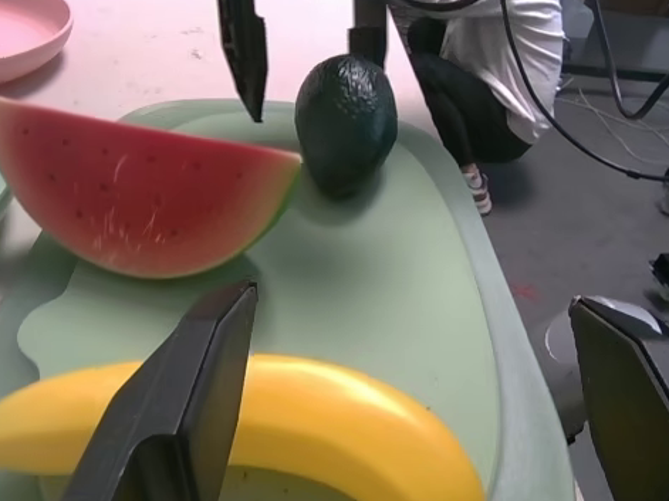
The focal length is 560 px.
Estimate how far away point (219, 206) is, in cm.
20.6
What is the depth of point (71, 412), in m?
0.151
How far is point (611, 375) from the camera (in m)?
0.106
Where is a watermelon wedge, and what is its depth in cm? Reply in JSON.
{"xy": [141, 190], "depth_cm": 20.6}
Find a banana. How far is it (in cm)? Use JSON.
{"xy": [267, 426], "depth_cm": 15.9}
